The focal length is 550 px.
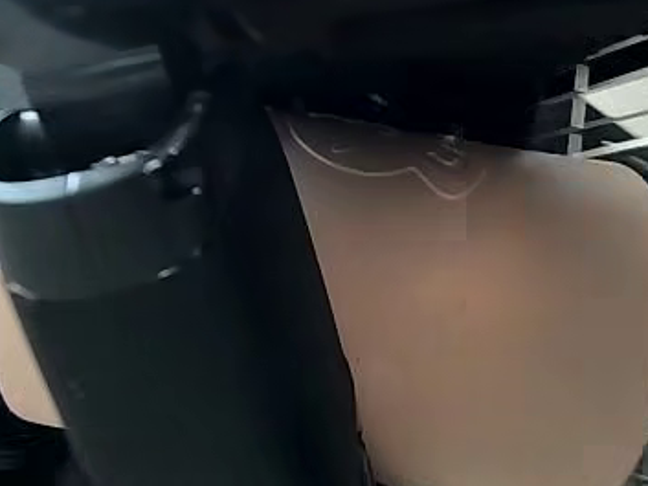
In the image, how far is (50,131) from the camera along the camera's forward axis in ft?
0.197

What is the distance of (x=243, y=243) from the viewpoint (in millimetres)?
61

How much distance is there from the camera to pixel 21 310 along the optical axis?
6.3 cm

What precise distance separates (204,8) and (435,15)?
23 millimetres

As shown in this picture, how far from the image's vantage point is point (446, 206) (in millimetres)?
83

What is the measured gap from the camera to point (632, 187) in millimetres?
88

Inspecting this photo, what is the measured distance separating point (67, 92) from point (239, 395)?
0.038 metres

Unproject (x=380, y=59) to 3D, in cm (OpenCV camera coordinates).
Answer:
(0.7, -2.2, 6.5)

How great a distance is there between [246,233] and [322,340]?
19mm

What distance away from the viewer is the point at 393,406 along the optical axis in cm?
8.0

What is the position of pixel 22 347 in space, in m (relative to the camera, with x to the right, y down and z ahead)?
(-0.050, 0.017, 0.095)

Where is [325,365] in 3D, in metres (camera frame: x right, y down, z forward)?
(0.000, 0.016, 0.072)

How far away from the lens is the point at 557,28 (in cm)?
5.8

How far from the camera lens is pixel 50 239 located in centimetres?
5.7

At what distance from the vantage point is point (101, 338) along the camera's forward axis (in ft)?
0.203

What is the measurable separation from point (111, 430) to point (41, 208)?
0.028 m
